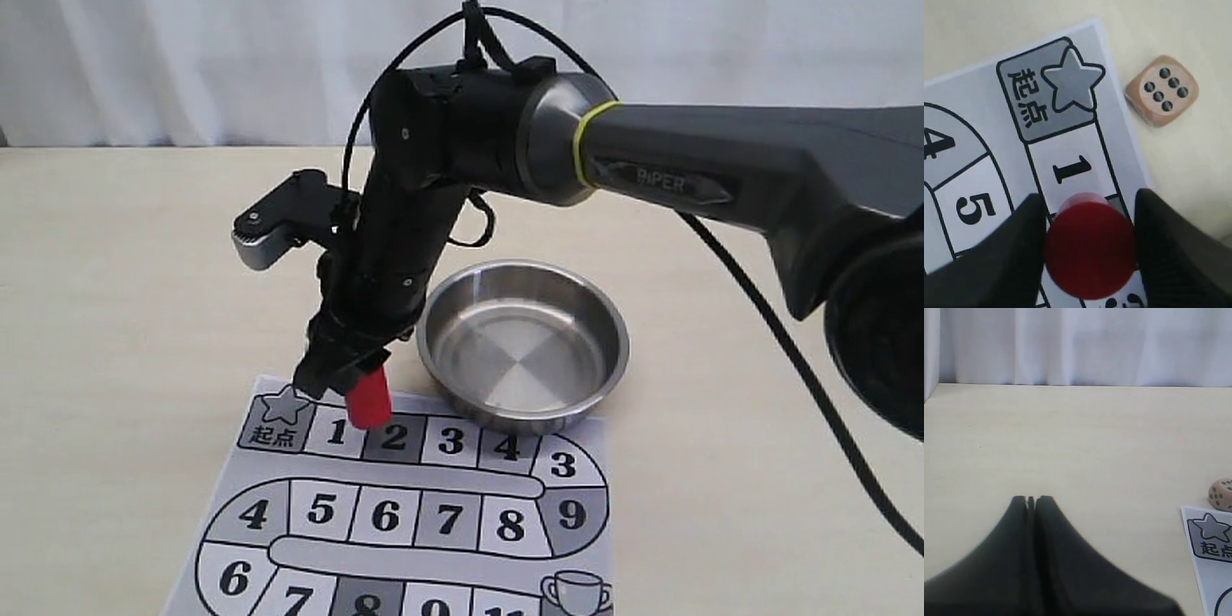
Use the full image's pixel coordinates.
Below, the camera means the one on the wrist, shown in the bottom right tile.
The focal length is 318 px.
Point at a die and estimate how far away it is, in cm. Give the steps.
Location: (1227, 495)
Edge pixels: (1227, 478), (1227, 511)
Apparent size = 511 - 478 = 33 px
Real size: about 3.7 cm
Depth = focal length * real size / apparent size = 318 * 3.7 / 33 = 35.7 cm
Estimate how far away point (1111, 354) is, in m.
0.65
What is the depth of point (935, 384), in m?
0.68
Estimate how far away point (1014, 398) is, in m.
0.64
